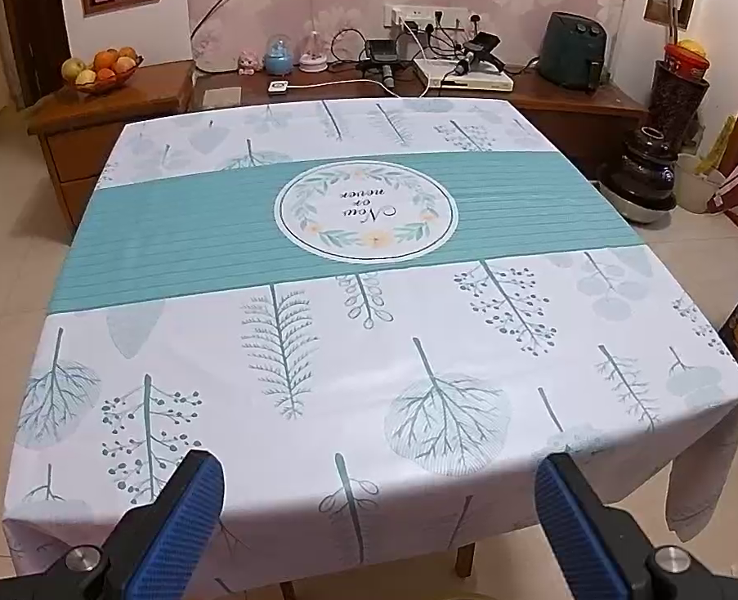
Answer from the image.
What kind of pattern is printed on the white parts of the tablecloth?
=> Trees, leaves and branches
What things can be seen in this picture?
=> A covered table, fruit, wooden cabinets, small figurines, cables, plugs, a dark green appliance, a dark jar and two gripper fingers
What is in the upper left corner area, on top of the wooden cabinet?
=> It is a bowl of fruit.
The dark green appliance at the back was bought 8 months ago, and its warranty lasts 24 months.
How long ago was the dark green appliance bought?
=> 8 months ago
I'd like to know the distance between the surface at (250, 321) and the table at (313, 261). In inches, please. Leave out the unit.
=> 4.0
